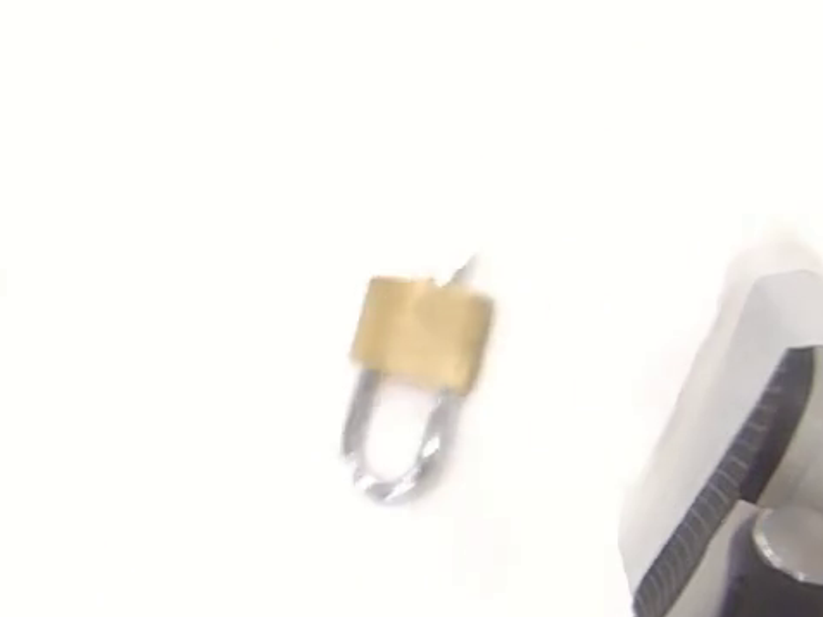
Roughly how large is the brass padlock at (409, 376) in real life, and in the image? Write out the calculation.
True span ≈ 7.8 cm
Edge pixels: (379, 500), (434, 281)
Apparent span = √((434 − 379)² + (500 − 281)²) = 226 px
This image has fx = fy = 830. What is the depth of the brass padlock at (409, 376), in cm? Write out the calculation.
Depth = focal length × true span / apparent span = 830 × 7.8 / 226 = 28.6 cm
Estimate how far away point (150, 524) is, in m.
0.328
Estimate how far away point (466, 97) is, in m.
0.304
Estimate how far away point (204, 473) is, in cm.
32.2
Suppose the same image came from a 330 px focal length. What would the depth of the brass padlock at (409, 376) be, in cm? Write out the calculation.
Depth = focal length × true span / apparent span = 330 × 7.8 / 226 = 11.4 cm
